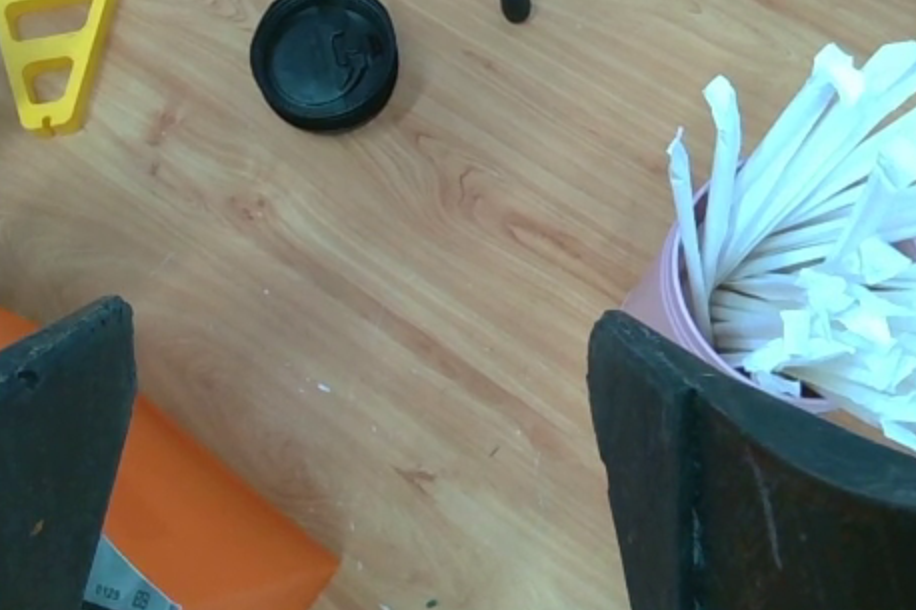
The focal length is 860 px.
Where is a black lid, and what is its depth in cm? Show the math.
Pixel: (323, 49)
Edge pixels: (252, 67), (396, 47)
Size in pixels = sqrt((396 - 252)^2 + (67 - 47)^2) = 145 px
Real size: about 9.3 cm
Depth = focal length * real size / size in pixels = 860 * 9.3 / 145 = 55.2 cm
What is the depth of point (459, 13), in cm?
58.7
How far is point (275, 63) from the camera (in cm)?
55.0
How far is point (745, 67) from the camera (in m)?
0.553
